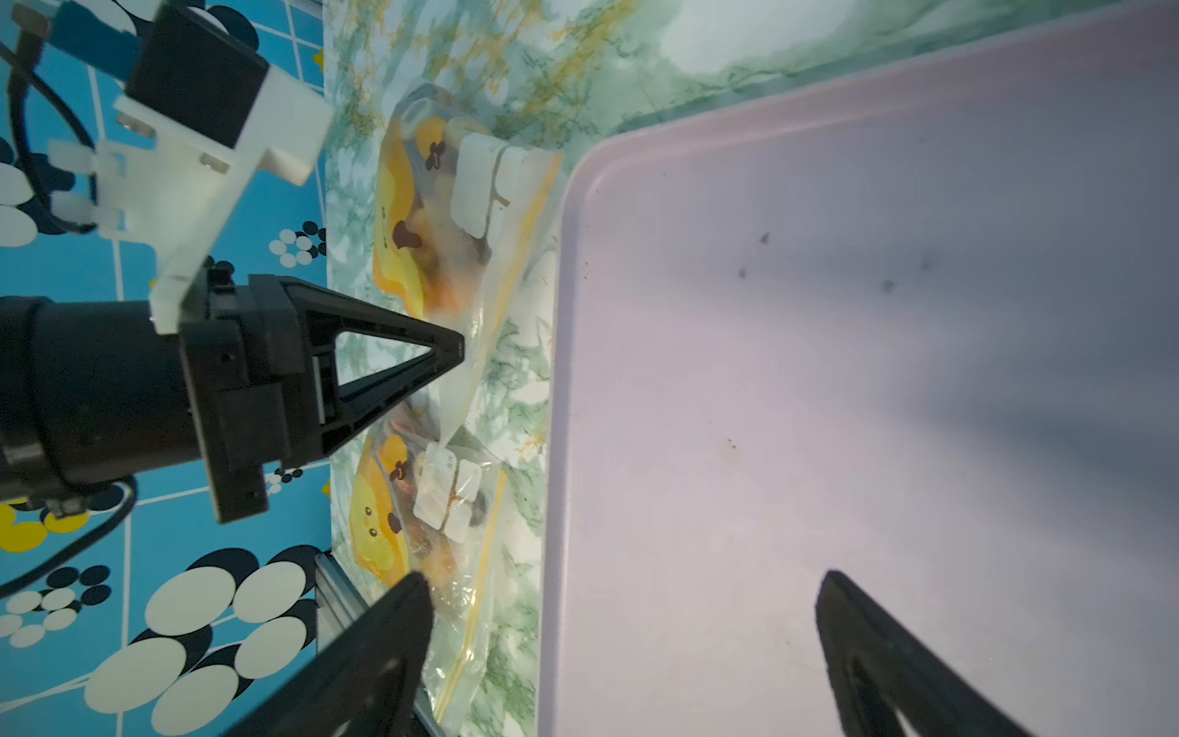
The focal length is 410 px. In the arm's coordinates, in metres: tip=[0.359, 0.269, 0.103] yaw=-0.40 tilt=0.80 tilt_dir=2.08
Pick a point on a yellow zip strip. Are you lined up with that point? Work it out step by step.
Yellow zip strip: pixel (485, 556)
Where the gripper would land, going straight down: (757, 495)
Gap right in the image ≈ -0.189 m
Gap up in the image ≈ -0.079 m
Image right, in the arm's axes = (cos(yaw), sin(yaw)) = (cos(-0.40), sin(-0.40)) = (0.921, -0.389)
Image up, in the arm's axes = (-sin(yaw), cos(yaw)) = (0.389, 0.921)
Move = gap right × image right + gap up × image up = -0.189 × (0.921, -0.389) + (-0.079) × (0.389, 0.921) = (-0.205, 0.001) m
Target = tip + move = (0.359, 0.269) + (-0.205, 0.001) = (0.154, 0.270) m
Distance to move = √((-0.205)² + 0.001²) = 0.205 m
Lined up (within 0.02 m)? 0.205 ≥ 0.02, so no
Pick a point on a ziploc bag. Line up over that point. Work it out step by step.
Ziploc bag: pixel (468, 193)
Where the gripper would land, going straight down: (757, 495)
Gap right in the image ≈ -0.167 m
Gap up in the image ≈ 0.144 m
Image right, in the arm's axes = (cos(yaw), sin(yaw)) = (cos(-0.40), sin(-0.40)) = (0.921, -0.389)
Image up, in the arm's axes = (-sin(yaw), cos(yaw)) = (0.389, 0.921)
Move = gap right × image right + gap up × image up = -0.167 × (0.921, -0.389) + 0.144 × (0.389, 0.921) = (-0.098, 0.198) m
Target = tip + move = (0.359, 0.269) + (-0.098, 0.198) = (0.261, 0.467) m
Distance to move = √((-0.098)² + 0.198²) = 0.221 m
Lined up before the move (within 0.02 m)? 0.221 ≥ 0.02, so no
